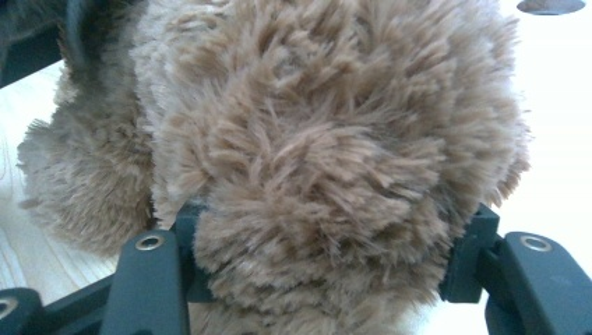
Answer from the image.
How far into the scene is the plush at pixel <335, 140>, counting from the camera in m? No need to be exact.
0.07
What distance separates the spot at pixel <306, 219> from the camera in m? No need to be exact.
0.07
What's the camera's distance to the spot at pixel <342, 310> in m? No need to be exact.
0.07
